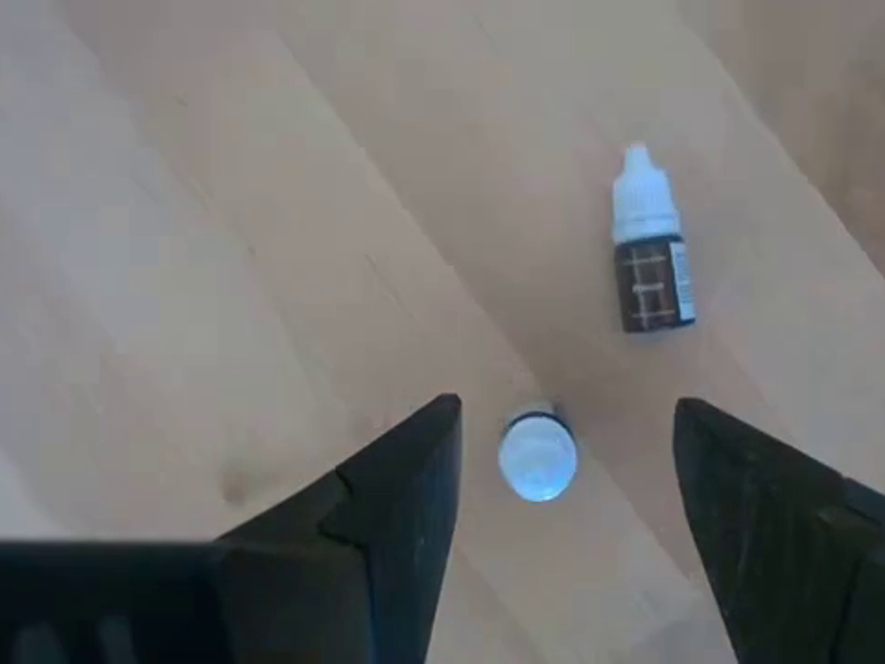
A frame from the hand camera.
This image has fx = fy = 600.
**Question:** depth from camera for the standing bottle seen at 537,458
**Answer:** Looks like 13.2 centimetres.

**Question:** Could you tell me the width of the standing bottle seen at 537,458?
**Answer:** Roughly 1.8 centimetres.

